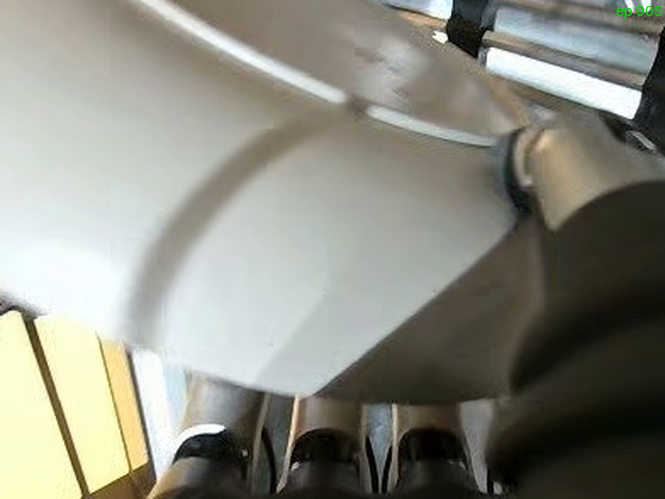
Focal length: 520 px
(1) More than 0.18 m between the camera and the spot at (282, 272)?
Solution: No.
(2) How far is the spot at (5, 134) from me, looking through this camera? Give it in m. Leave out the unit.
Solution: 0.074
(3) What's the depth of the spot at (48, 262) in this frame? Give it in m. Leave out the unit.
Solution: 0.073
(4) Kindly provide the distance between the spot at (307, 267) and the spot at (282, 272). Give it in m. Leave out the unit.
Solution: 0.004
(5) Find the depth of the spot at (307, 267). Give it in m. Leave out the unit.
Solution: 0.075
